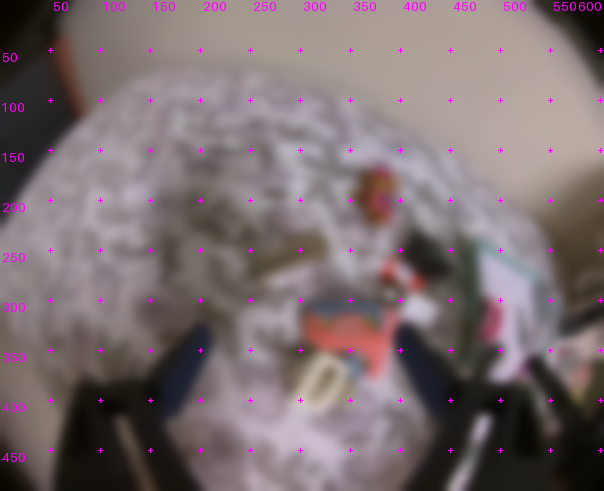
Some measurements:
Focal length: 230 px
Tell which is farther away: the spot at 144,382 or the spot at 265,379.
spot at 265,379

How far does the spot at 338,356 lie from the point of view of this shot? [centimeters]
20.4

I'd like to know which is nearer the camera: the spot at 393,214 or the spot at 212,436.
spot at 212,436

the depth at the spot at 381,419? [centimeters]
18.3

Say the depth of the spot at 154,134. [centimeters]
28.6

